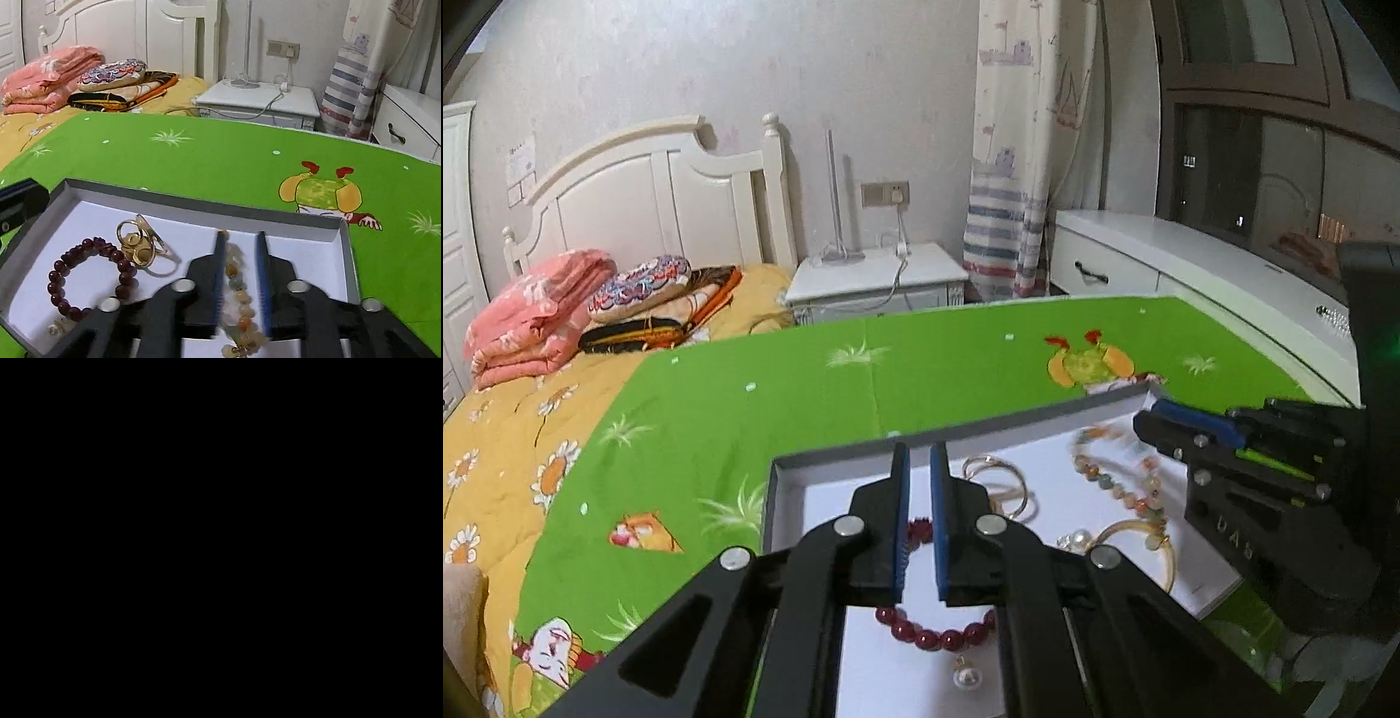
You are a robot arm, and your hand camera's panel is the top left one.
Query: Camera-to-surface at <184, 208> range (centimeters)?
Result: 21.4 cm
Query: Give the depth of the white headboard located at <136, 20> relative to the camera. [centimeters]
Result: 116.2 cm
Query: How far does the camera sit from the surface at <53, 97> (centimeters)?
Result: 102.4 cm
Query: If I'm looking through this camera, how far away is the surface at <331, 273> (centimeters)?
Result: 17.2 cm
